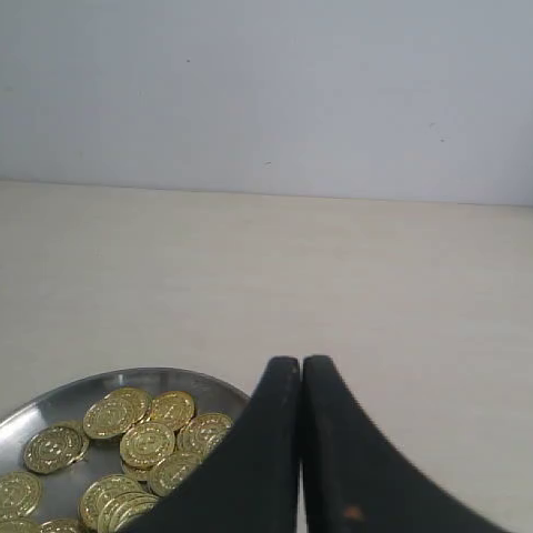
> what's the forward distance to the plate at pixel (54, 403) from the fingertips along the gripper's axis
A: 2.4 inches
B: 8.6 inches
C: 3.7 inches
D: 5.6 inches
B
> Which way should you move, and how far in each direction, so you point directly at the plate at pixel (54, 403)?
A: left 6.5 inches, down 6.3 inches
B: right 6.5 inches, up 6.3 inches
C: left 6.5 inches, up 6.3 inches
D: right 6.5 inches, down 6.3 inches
A
